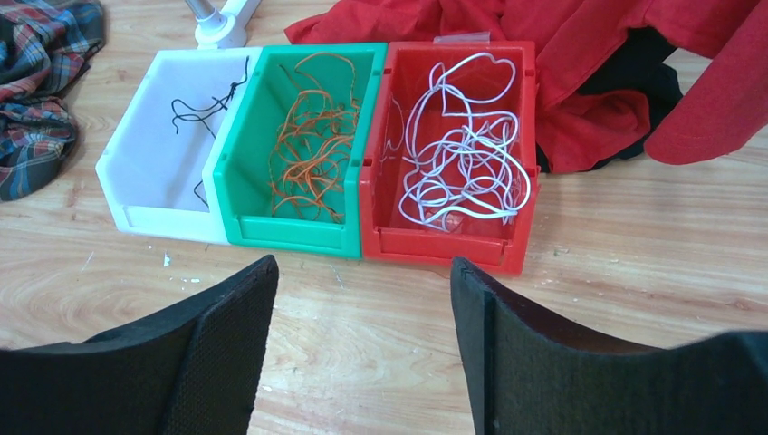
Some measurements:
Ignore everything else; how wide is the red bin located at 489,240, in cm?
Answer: Approximately 12.0 cm.
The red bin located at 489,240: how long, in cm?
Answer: Approximately 18.1 cm.
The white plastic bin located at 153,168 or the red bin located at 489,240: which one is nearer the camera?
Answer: The red bin.
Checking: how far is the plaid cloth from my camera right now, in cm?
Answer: Approximately 51.0 cm.
